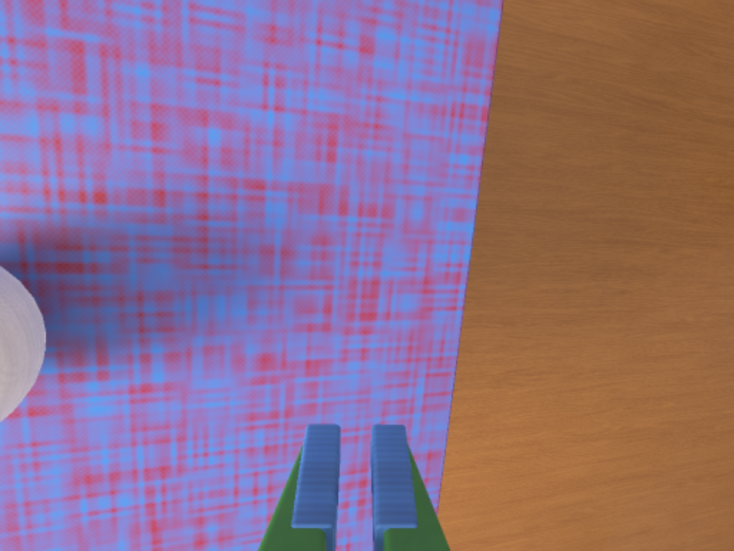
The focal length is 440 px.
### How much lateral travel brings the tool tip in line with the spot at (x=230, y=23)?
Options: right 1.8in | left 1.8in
left 1.8in

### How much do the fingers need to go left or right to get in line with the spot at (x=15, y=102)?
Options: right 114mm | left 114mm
left 114mm

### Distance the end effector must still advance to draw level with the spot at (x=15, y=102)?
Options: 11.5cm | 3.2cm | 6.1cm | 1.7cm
6.1cm

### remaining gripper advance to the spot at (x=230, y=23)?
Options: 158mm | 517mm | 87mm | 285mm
87mm

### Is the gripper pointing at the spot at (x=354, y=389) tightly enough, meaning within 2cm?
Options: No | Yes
No

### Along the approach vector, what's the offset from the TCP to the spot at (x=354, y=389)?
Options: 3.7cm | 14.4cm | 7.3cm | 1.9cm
7.3cm

